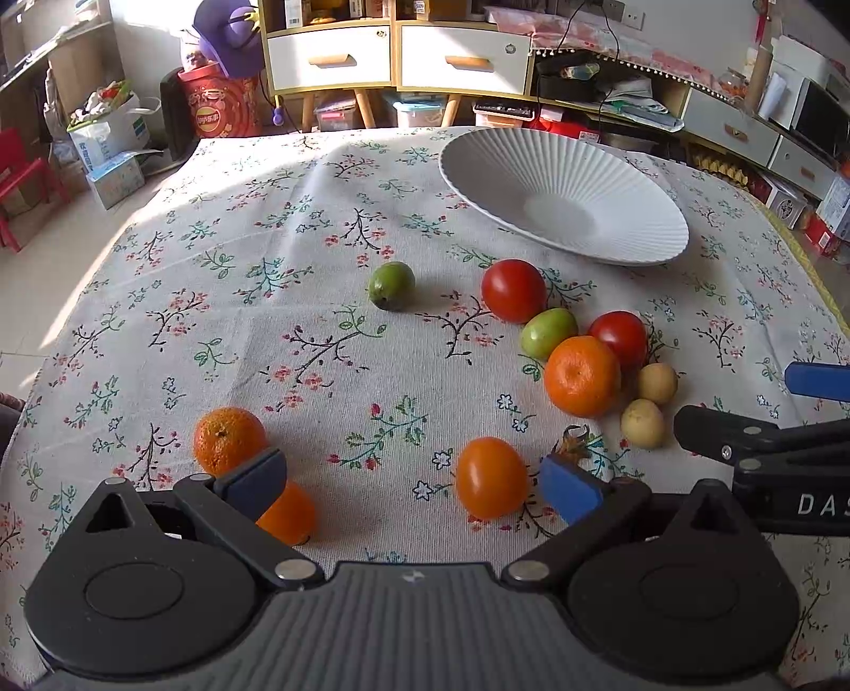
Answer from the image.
- With a horizontal ruler's zero at the left edge of the photo, which has the smaller reading, the mandarin at pixel column 229, row 440 or the orange tomato at pixel column 492, row 477?
- The mandarin
- For an observer opposite the camera and looking at it, does the mandarin at pixel column 229, row 440 appear to the left of the orange tomato at pixel column 492, row 477?
- No
